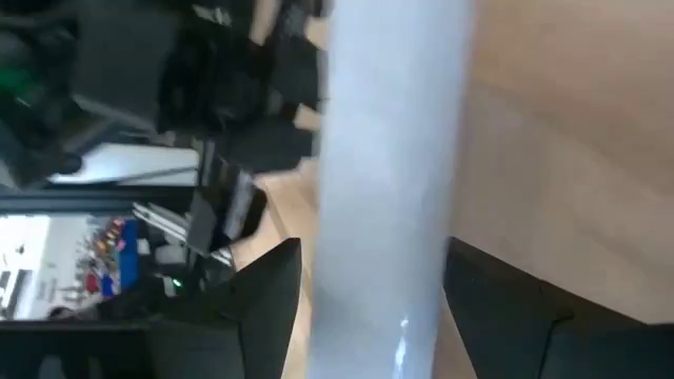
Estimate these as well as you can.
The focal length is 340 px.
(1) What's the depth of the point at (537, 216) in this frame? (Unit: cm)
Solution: Roughly 12.3 cm.
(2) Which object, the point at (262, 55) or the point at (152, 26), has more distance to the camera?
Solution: The point at (262, 55).
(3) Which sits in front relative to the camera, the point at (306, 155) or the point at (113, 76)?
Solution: The point at (113, 76).
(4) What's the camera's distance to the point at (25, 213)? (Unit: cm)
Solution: Roughly 40.4 cm.
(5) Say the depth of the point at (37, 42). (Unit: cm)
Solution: Roughly 15.9 cm.
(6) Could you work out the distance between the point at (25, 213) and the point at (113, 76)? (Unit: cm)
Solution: Roughly 40.1 cm.
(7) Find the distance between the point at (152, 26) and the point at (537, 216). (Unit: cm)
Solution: Roughly 15.9 cm.
